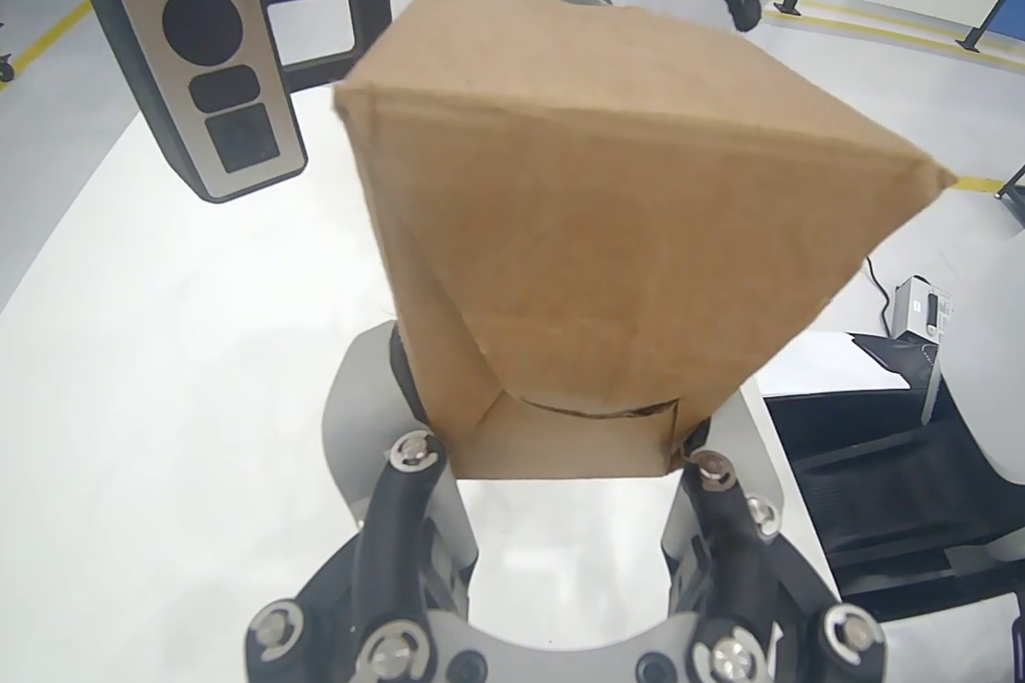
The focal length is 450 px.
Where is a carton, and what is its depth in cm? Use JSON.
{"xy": [602, 234], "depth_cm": 6.0}
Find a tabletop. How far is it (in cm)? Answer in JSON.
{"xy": [157, 439], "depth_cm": 27.4}
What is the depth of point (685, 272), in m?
0.065
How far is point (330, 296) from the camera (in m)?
0.355
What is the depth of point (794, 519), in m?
0.315
